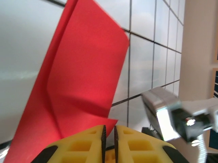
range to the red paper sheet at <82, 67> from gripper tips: 7 centimetres
